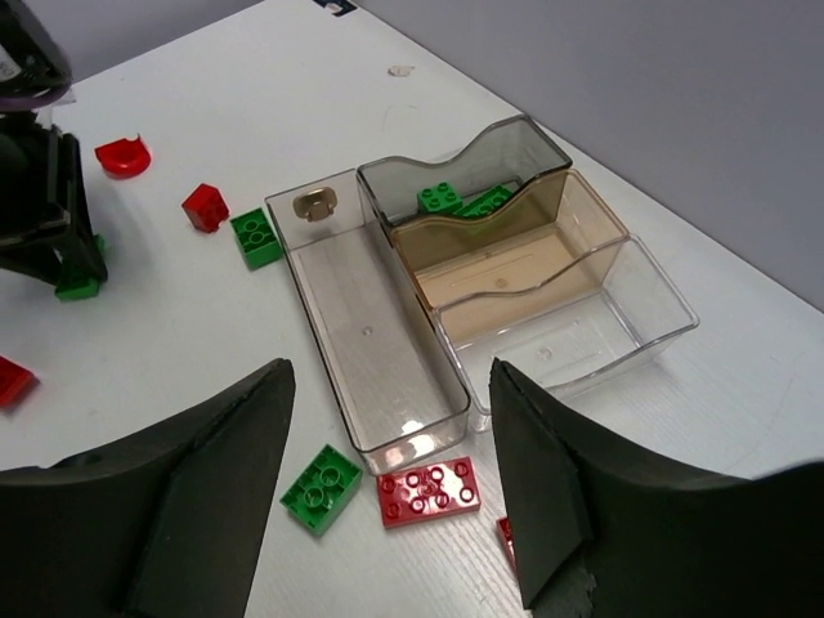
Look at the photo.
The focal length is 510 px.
For the green lego at column 327, row 483 versus the green brick at column 435, row 200 in the camera frame, the vertical direction is down.
From the green brick at column 435, row 200, the jaws are off to the left as seen in the photo.
To line the green lego at column 327, row 483 up with the gripper, the robot's other arm would have to move it in this image to the right.
